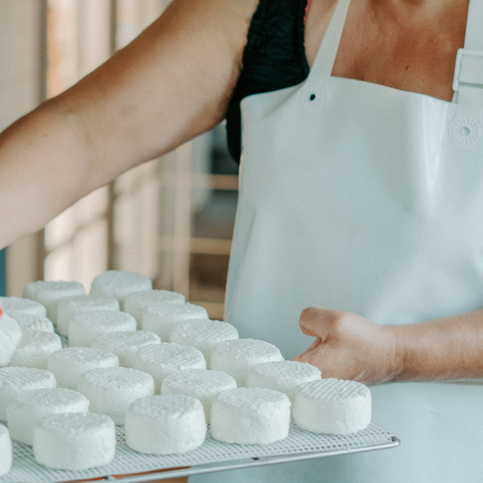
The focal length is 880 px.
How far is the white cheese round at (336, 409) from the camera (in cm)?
99.1
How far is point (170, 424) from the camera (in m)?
0.95
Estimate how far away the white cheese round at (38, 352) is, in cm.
116.2
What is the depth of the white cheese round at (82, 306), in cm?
130.2
